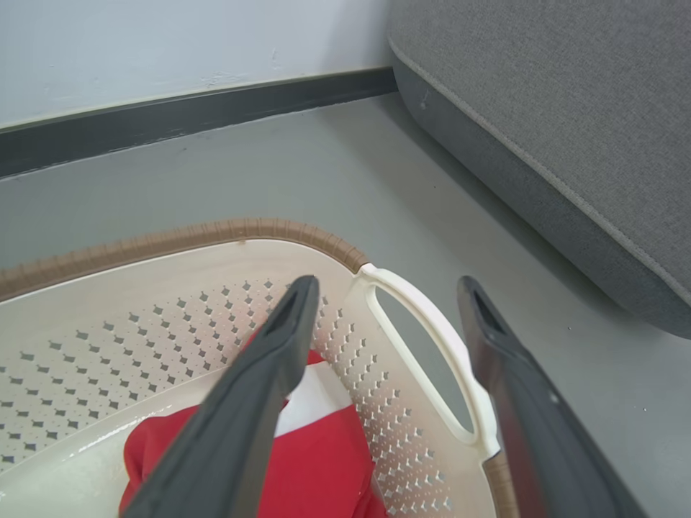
Distance of point (365, 220) from camera < 20 centimetres? No.
Estimate how far from the lens point (127, 459) is. Say it as you would aloud. Nineteen centimetres.
From where this photo was taken, how far away is point (620, 59)? Say it as you would aloud. Twenty-six centimetres.
does point (557, 114) exceed 20 centimetres in distance from the camera Yes.
What depth would a depth sensor at the camera report for point (56, 47)? Say it as you would aloud. Thirty-two centimetres.
